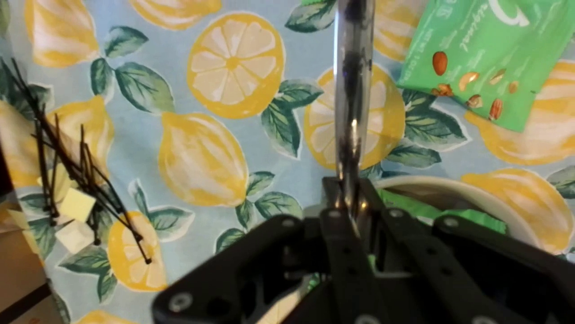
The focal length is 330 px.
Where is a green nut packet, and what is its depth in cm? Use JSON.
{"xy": [488, 46], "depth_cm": 20.1}
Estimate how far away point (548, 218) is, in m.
0.23
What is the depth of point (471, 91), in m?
0.21
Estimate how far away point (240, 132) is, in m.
0.26
